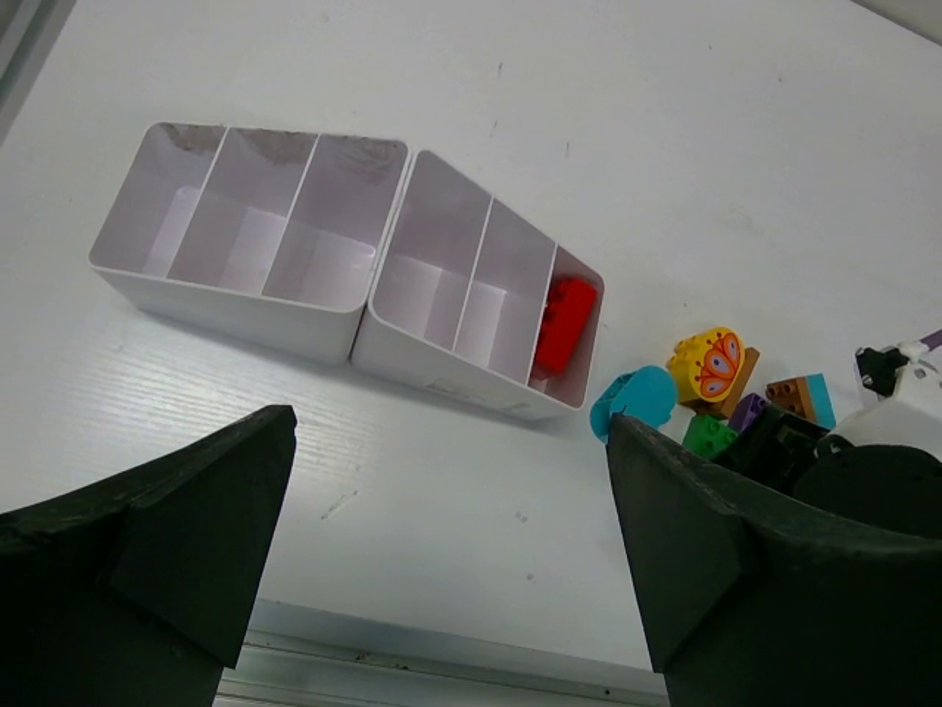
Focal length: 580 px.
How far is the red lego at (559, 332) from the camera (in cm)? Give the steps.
Actual span ≈ 6.9 cm
Endpoints: (544, 379), (577, 279)
Span in the image = √((577 − 544)² + (379 − 279)²) = 105 px
Distance = focal length × actual span / span in the image = 580 × 6.9 / 105 = 38.1 cm
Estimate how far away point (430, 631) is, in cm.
37.3
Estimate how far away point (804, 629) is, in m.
0.062
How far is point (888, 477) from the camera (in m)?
0.228
